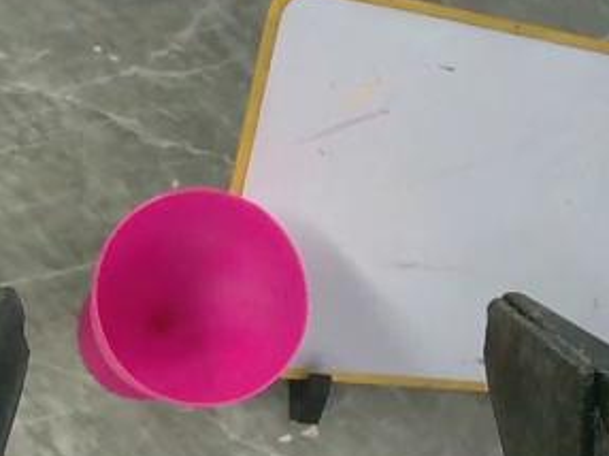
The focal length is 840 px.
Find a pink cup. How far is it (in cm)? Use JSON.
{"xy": [196, 303], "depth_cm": 41.3}
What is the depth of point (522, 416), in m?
0.129
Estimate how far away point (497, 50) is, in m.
0.419
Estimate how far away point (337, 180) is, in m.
0.426
